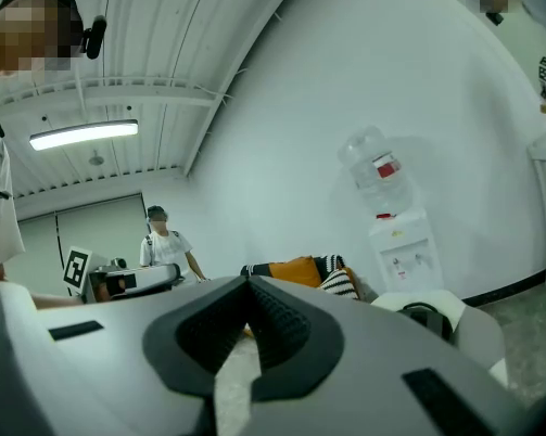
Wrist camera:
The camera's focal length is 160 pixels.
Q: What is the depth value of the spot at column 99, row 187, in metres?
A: 1.955 metres.
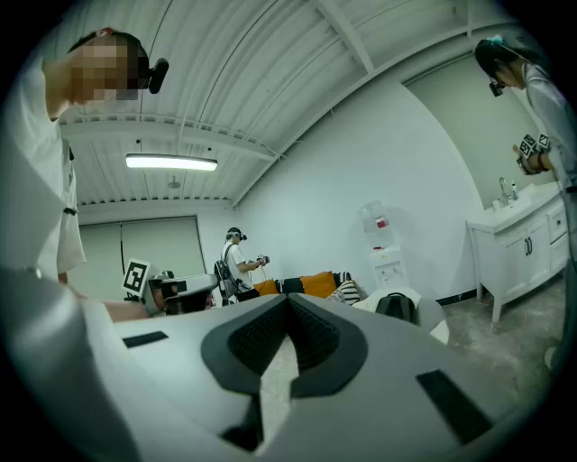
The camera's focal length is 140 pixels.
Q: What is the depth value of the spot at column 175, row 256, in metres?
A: 2.426 metres.
